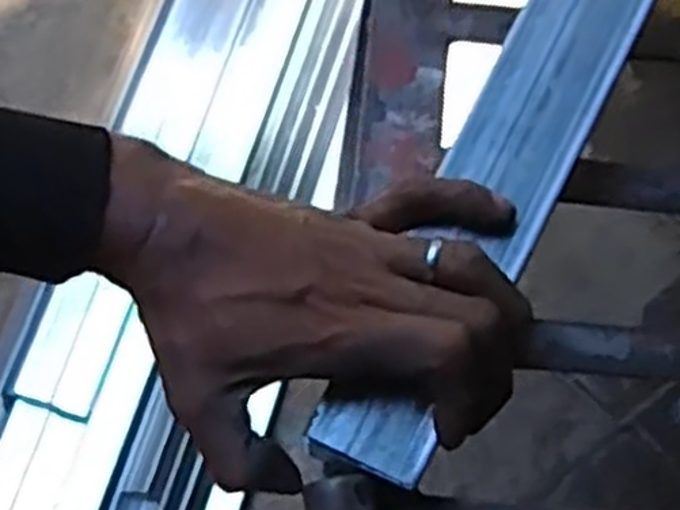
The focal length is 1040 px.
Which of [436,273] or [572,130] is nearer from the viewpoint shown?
[436,273]

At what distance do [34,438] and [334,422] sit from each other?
1.008 metres

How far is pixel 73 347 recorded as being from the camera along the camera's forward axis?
4.431 feet

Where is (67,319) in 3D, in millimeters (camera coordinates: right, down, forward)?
(-359, 86, 1372)

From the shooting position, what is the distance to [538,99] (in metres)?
0.452

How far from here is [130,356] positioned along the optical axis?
1341 mm

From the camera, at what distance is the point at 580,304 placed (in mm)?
1454

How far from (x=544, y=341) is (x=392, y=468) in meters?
0.099

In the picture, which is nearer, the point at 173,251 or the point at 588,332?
the point at 173,251

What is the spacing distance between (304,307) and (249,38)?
46.66 inches

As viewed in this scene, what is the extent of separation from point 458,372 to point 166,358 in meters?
0.109

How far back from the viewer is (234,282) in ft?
1.284

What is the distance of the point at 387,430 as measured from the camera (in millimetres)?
407

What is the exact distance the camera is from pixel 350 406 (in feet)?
1.358

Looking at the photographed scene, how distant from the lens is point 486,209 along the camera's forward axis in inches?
16.89

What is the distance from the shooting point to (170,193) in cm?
40.8

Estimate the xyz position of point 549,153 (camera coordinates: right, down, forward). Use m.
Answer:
(0.087, -0.041, 0.444)

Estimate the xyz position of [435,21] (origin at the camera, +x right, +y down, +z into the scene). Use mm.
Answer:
(47, -113, 530)

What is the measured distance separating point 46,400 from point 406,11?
0.946m

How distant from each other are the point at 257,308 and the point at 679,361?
192mm
